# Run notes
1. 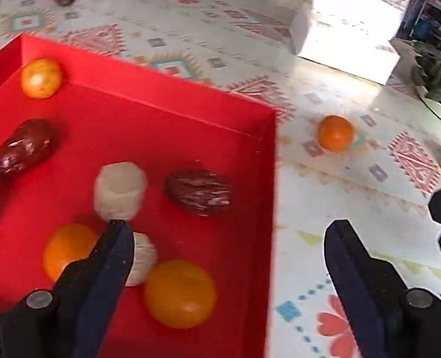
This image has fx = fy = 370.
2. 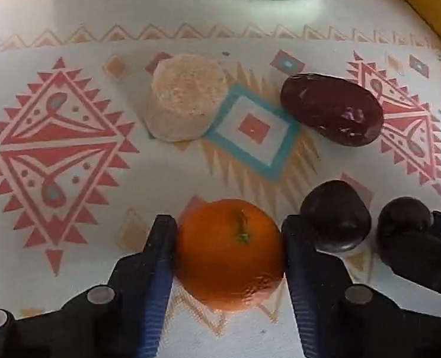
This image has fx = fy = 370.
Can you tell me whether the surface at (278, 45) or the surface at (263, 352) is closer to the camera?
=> the surface at (263, 352)
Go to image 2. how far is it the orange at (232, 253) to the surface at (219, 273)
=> about 0.7 cm
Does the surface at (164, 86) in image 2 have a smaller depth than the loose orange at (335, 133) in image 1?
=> yep
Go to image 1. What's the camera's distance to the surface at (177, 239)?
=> about 22.1 cm
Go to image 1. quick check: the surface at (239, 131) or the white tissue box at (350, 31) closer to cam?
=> the surface at (239, 131)
